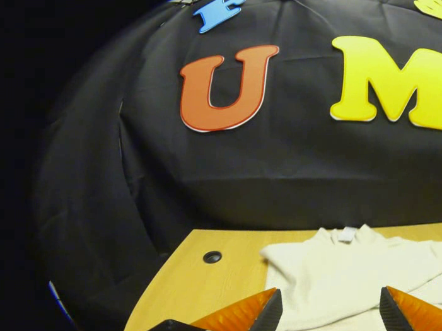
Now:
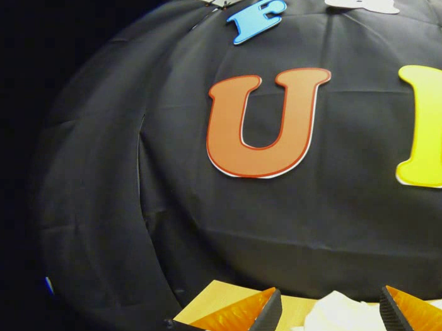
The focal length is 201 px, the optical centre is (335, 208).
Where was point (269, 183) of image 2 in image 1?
[232, 133]
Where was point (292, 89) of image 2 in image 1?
[248, 62]
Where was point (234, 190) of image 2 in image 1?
[204, 143]
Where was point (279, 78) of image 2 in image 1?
[238, 55]
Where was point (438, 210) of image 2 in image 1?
[370, 139]
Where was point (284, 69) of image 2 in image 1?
[242, 48]
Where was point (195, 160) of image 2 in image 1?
[171, 126]
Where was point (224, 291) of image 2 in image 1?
[201, 238]
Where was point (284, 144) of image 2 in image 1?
[243, 102]
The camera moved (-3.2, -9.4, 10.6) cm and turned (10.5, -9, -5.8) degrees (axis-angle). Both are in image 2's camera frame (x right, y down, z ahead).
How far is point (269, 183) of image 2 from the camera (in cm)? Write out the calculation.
In image 1: (232, 133)
Lens distortion: too large to triangulate
Estimated depth ≈ 38.7 cm
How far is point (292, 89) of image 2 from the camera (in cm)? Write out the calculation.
In image 1: (248, 62)
Lens distortion: too large to triangulate
Estimated depth ≈ 33.9 cm
